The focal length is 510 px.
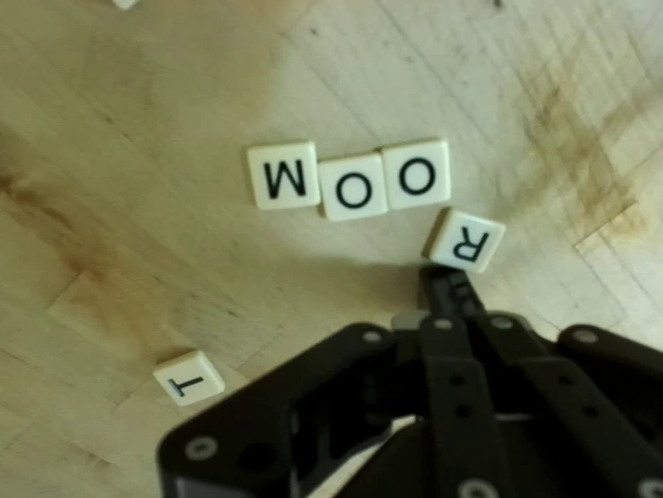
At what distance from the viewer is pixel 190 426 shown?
9.1 centimetres

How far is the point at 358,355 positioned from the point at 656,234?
11.7cm

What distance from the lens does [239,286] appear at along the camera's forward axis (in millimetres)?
167

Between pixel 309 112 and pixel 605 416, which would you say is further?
pixel 309 112

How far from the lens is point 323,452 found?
10.7cm

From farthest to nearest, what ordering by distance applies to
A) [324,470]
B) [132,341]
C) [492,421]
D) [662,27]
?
[132,341]
[662,27]
[324,470]
[492,421]

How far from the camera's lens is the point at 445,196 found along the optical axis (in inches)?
5.94

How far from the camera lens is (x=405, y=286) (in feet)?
0.555

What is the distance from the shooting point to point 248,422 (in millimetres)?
92

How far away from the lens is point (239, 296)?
6.64 inches

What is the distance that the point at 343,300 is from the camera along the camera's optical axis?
0.171m

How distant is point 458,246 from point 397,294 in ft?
0.086

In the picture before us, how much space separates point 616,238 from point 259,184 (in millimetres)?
116

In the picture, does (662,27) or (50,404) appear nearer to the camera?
(662,27)

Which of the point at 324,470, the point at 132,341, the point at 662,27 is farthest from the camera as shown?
the point at 132,341

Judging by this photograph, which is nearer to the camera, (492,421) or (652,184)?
(492,421)

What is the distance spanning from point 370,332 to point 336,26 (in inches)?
3.05

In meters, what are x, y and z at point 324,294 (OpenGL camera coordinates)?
(-0.002, -0.015, -0.170)

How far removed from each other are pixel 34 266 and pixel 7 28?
0.069 metres

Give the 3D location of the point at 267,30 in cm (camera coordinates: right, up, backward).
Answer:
(-1.6, 5.6, -13.0)

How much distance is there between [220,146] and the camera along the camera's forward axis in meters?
0.144

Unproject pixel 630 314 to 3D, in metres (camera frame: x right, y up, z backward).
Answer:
(0.108, -0.024, -0.179)

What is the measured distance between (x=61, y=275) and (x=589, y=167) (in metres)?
0.166
